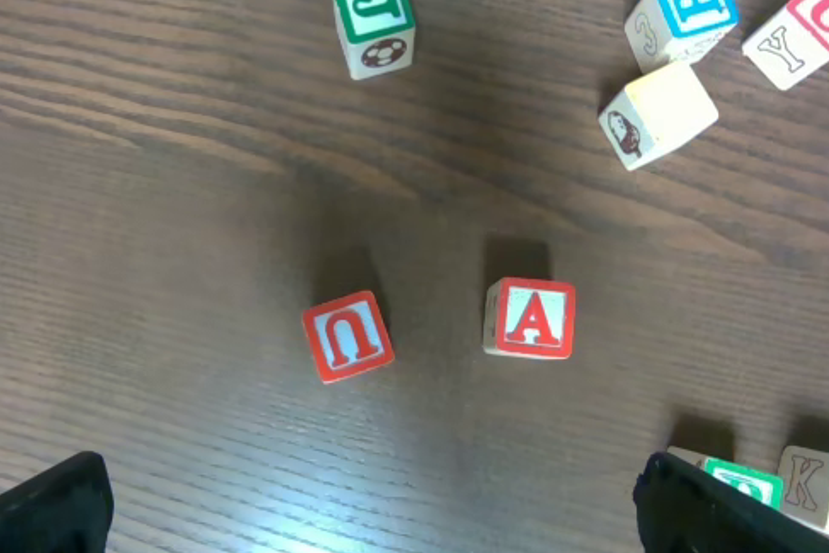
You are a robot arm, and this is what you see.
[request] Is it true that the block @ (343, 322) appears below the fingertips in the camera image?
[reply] No.
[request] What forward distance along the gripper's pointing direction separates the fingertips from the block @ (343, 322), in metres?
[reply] 0.120 m or so.
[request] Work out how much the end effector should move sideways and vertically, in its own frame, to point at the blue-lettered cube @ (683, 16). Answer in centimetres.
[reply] The gripper should go 13.4 cm to the right and 7.4 cm up.
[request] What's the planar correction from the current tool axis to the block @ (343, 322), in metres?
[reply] The in-plane displacement from the gripper axis to the block @ (343, 322) amounts to 0.009 m to the left and 0.035 m down.
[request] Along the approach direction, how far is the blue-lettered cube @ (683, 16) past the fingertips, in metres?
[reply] Approximately 0.190 m.
